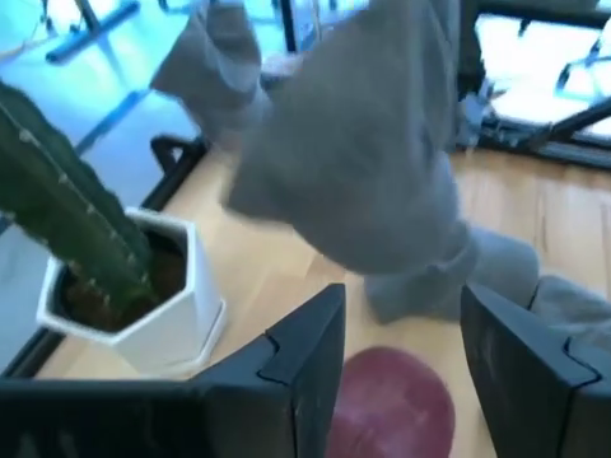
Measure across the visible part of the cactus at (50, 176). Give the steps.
Real span ≈ 5.9 cm
Edges: (12, 222), (74, 150)
Span in the image = √((74 - 12)² + (222 - 150)²) = 95 px
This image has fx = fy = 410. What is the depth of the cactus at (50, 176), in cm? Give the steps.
Distance from the camera = focal length × real span / span in the image = 410 × 5.9 / 95 = 25.5 cm
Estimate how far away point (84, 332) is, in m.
0.339
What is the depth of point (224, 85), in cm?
52.5
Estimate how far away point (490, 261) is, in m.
0.470
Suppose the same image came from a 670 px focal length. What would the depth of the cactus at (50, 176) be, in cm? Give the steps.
Distance from the camera = focal length × real span / span in the image = 670 × 5.9 / 95 = 41.6 cm
